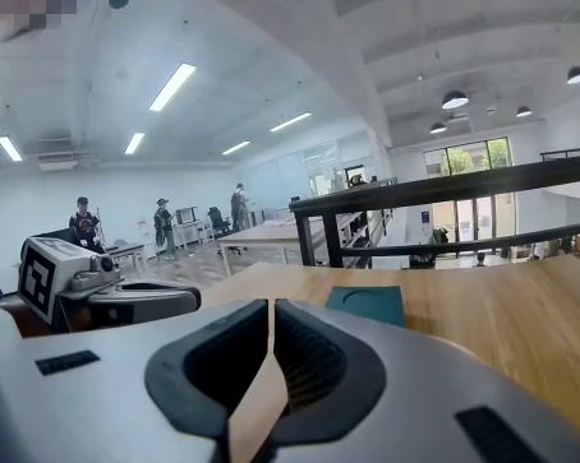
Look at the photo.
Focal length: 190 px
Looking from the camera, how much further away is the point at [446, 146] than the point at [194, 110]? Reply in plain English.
The point at [446, 146] is more remote from the camera than the point at [194, 110] by 1.43 meters.

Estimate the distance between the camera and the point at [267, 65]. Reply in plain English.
Along the camera's viewing axis, the point at [267, 65] is 3.12 meters out.

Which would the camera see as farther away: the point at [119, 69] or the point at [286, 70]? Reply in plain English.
From the camera's viewpoint, the farther of the point at [119, 69] and the point at [286, 70] is the point at [286, 70].

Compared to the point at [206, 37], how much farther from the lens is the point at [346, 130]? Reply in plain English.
In this image, the point at [346, 130] is behind the point at [206, 37] by roughly 3.29 meters.

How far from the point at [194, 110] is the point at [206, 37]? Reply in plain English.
The vector from the point at [206, 37] to the point at [194, 110] has a length of 2.49 meters.

